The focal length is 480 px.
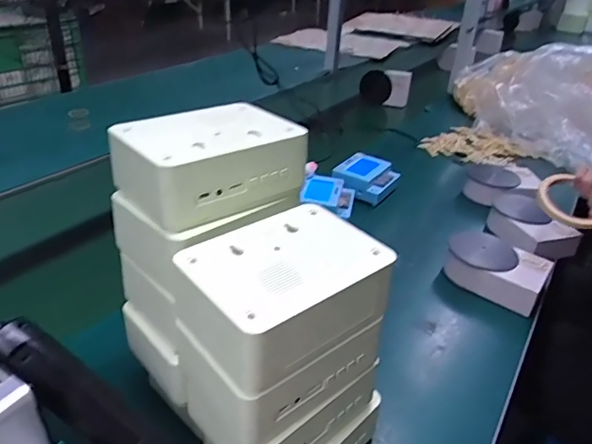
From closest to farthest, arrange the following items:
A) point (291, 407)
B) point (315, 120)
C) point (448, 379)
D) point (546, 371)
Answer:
point (291, 407), point (448, 379), point (546, 371), point (315, 120)

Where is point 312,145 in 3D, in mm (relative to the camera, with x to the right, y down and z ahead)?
(38, -182, 1141)

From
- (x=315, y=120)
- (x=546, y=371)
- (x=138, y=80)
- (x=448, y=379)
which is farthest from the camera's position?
(x=138, y=80)

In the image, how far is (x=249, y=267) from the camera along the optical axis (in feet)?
1.110

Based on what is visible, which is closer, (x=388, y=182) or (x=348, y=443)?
(x=348, y=443)

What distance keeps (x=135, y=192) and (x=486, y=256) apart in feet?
1.624

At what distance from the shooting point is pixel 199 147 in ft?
1.204

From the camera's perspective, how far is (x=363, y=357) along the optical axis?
0.384 m

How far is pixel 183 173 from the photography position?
0.346 metres

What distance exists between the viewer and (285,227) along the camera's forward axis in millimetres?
383

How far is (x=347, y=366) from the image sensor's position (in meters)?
0.373

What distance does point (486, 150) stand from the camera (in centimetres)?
111.1

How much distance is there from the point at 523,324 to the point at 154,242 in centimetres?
51.3

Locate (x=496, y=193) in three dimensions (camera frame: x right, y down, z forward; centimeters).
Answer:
(35.8, -5.1, 85.9)

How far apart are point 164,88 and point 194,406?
1.092 metres

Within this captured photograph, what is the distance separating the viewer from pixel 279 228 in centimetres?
38.2

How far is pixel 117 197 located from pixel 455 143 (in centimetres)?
92.5

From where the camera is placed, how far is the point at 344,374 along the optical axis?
37.4 cm

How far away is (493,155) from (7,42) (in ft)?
5.643

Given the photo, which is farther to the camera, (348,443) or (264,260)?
(348,443)

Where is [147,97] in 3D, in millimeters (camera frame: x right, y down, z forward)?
(-401, -336, 1294)

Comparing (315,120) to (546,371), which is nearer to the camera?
(546,371)

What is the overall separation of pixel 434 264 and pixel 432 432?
0.271m
